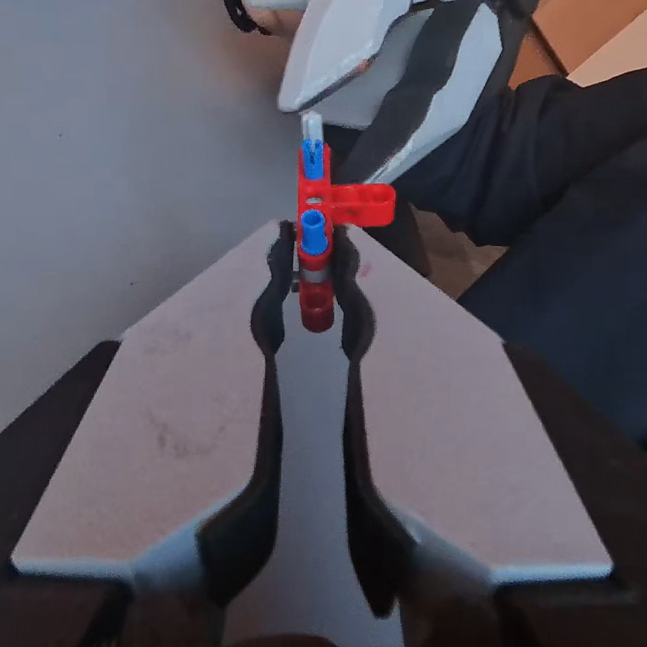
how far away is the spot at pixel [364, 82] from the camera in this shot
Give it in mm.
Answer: 201 millimeters.
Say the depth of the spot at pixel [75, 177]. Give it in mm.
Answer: 198 millimeters.
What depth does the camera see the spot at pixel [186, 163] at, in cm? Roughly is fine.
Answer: 24 centimeters.
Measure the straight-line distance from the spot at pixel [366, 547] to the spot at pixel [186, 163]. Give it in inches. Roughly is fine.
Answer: 8 inches.
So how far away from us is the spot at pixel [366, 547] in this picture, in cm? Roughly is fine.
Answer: 8 centimeters.
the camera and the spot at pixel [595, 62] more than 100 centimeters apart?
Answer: Yes.
